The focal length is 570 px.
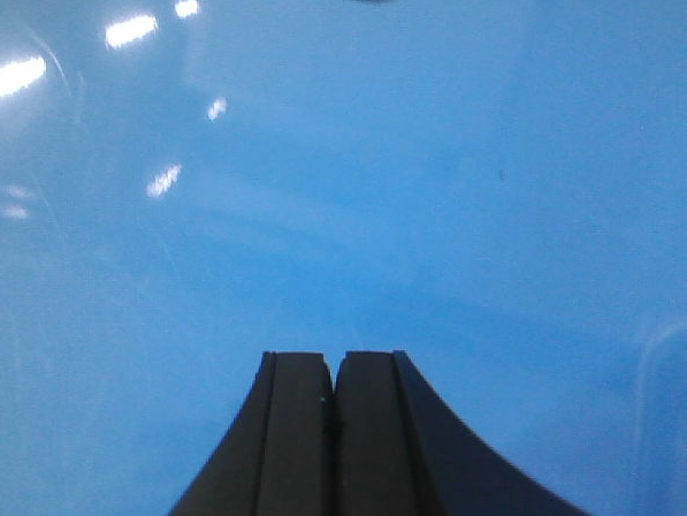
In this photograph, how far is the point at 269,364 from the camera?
105 millimetres

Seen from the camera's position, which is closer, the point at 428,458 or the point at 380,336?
the point at 428,458

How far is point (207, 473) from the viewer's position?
0.255 feet

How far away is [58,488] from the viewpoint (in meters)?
0.22

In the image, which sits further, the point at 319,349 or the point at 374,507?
the point at 319,349

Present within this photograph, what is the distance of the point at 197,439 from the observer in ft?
0.75

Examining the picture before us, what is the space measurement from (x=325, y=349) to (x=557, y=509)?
0.540ft

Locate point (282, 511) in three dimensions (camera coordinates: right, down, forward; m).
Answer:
(-0.008, 0.031, 0.071)

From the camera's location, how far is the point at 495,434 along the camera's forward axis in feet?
0.72

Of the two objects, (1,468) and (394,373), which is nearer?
(394,373)

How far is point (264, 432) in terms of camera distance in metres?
0.09

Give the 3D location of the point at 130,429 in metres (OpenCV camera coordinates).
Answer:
(-0.085, 0.068, 0.229)

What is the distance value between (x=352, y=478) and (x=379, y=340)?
14.9 cm

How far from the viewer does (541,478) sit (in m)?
0.21

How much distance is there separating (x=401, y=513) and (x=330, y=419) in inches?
0.81

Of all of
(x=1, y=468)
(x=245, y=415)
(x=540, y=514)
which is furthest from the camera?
(x=1, y=468)

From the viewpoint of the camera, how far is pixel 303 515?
7.1 cm

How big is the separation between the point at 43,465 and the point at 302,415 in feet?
0.60

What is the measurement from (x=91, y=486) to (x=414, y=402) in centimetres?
18.2

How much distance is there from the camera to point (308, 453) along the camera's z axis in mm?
81

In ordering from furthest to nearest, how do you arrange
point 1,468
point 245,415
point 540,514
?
point 1,468 → point 245,415 → point 540,514

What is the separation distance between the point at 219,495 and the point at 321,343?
0.515ft

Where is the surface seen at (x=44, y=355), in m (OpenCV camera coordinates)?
(-0.121, 0.039, 0.231)
